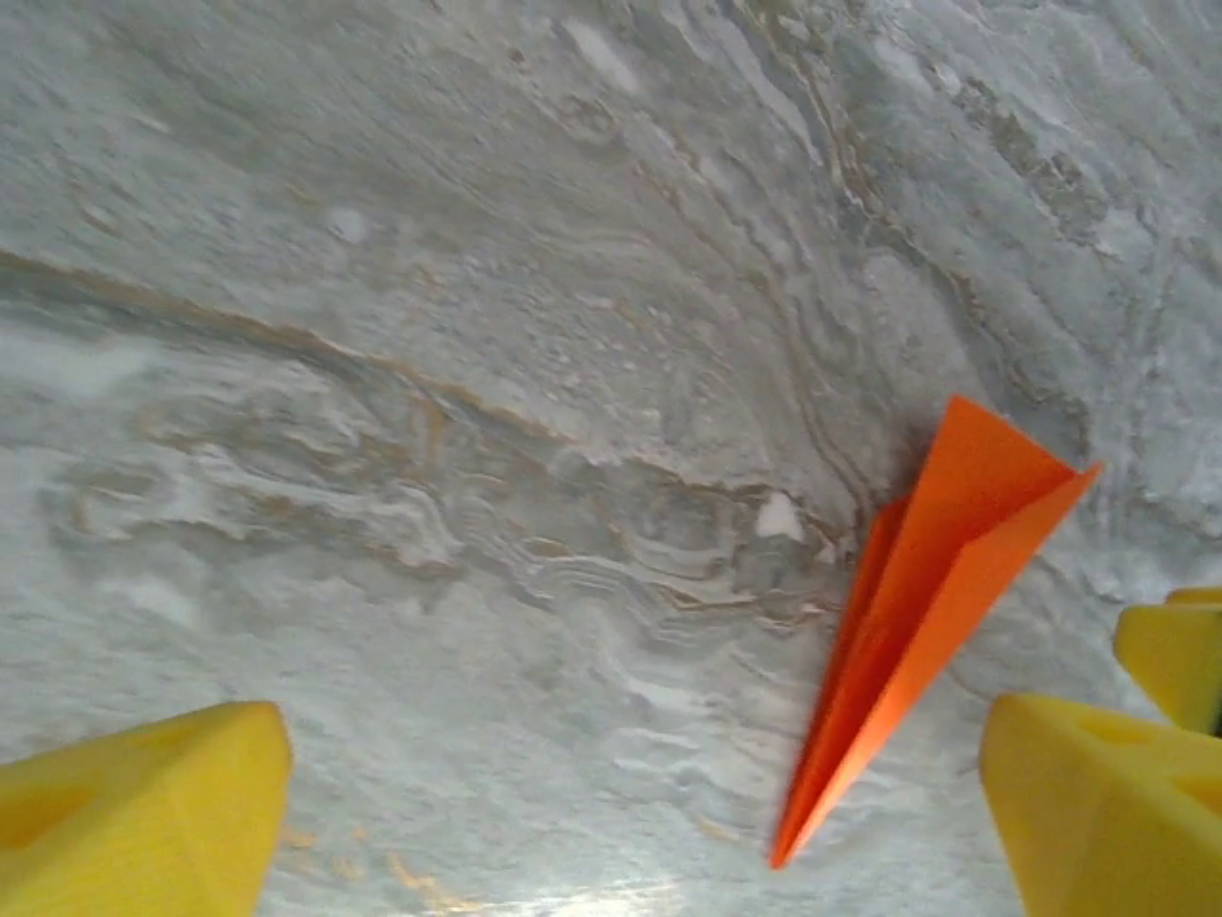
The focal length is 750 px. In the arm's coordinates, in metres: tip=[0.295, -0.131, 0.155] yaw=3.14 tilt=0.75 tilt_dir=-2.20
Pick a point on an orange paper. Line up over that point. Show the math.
Orange paper: at (948, 549)
Going straight down, the gripper lands at: (398, 639)
Error right in the picture ~ 0.211 m
Error up in the picture ~ 0.027 m
Picture right, in the arm's axes = (cos(yaw), sin(yaw)) = (cos(3.14), sin(3.14)) = (-1.000, 0.002)
Picture up, in the arm's axes = (-sin(yaw), cos(yaw)) = (-0.002, -1.000)
Move = error right * picture right + error up * picture up = 0.211 * (-1.000, 0.002) + 0.027 * (-0.002, -1.000) = (-0.211, -0.027) m
Target = tip + move = (0.295, -0.131) + (-0.211, -0.027) = (0.084, -0.158) m
Length of the move = sqrt((-0.211)**2 + (-0.027)**2) = 0.213 m
Lined up before moving (within 0.02 m)? 0.213 >= 0.02, so no
